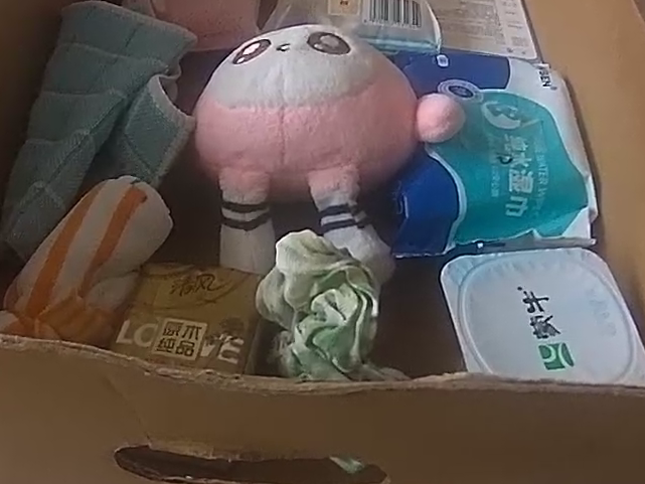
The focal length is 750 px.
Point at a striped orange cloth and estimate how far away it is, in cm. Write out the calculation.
Location: (96, 255)
Edges: (44, 241), (125, 311)
Apparent size = sqrt((125 - 44)^2 + (311 - 241)^2) = 107 px
True size: about 4.1 cm
Distance from the camera = focal length * true size / apparent size = 750 * 4.1 / 107 = 28.7 cm
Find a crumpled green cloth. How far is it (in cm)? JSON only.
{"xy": [322, 305], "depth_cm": 22.5}
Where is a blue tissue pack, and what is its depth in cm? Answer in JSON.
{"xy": [508, 164], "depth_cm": 29.1}
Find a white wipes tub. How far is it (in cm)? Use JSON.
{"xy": [543, 315], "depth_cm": 23.3}
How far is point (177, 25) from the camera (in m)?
0.340
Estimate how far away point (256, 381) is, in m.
0.167
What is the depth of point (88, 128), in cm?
30.0
